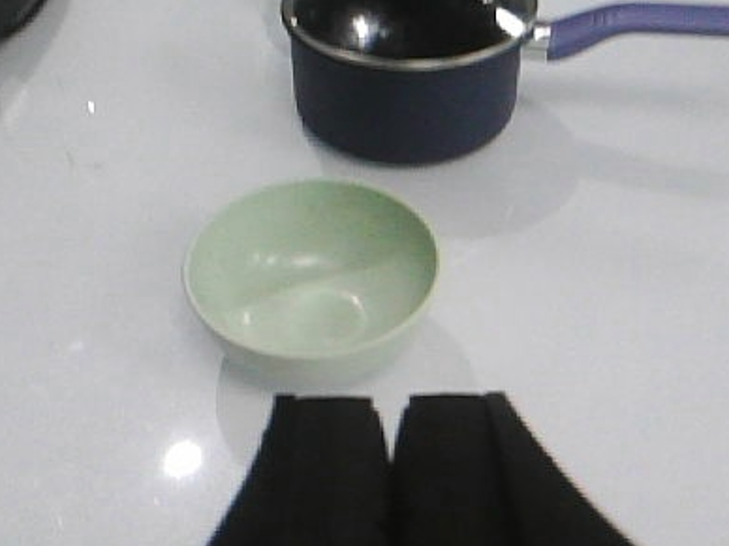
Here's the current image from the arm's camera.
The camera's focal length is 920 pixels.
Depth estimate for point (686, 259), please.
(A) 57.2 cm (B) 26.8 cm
A
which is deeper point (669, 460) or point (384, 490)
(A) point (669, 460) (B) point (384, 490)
A
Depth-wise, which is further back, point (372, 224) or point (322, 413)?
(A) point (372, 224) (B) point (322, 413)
A
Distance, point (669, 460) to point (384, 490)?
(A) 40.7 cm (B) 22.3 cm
A
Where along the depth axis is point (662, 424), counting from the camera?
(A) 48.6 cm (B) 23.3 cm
A
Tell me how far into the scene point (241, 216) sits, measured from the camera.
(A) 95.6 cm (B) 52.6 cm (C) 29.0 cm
B
